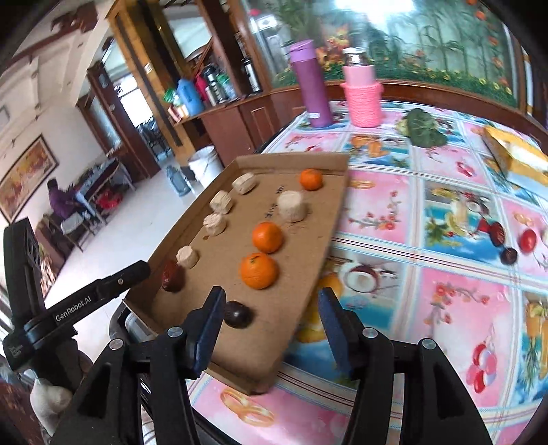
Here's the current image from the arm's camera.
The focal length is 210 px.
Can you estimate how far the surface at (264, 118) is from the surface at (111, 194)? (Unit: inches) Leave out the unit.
133.5
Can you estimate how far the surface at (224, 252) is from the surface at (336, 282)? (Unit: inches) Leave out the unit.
5.5
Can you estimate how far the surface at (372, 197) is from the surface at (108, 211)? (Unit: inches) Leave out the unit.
165.7
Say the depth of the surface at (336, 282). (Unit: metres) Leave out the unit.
0.190
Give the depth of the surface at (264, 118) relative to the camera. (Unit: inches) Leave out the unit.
53.6
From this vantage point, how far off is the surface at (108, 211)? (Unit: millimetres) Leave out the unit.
3024
